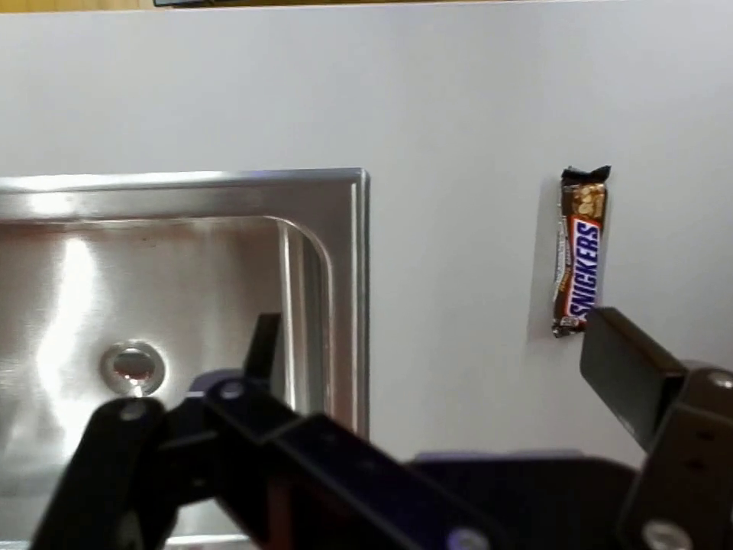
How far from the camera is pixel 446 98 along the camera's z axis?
401 mm

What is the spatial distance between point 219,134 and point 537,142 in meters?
0.232

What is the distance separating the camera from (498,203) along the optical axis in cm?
42.7

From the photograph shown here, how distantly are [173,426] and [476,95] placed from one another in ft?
1.156

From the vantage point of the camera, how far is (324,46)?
38.6 centimetres

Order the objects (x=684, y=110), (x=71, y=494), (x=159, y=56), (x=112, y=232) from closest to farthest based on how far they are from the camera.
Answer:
(x=71, y=494) < (x=159, y=56) < (x=684, y=110) < (x=112, y=232)

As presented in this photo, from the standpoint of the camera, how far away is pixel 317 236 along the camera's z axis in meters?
0.421

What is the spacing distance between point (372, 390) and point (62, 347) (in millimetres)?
327

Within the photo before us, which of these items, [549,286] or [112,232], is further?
[112,232]

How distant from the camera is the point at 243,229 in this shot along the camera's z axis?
1.708 feet

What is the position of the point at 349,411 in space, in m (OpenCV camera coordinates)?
(-0.015, 0.114, 0.468)

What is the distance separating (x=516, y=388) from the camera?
477mm

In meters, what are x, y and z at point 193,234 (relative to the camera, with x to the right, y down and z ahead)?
(-0.166, -0.038, 0.524)

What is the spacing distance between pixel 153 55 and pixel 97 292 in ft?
0.857

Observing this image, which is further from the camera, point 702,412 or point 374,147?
point 374,147

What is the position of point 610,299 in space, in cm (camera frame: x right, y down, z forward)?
(19.3, 2.0, 45.7)

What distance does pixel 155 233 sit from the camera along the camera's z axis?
1.717 feet

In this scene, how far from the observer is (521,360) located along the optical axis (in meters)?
0.469

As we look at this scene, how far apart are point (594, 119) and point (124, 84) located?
13.33 inches

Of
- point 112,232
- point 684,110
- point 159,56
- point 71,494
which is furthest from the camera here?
point 112,232

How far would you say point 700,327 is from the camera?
0.470 metres

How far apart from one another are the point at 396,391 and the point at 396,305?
0.077 meters

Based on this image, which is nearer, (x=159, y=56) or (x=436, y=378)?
(x=159, y=56)
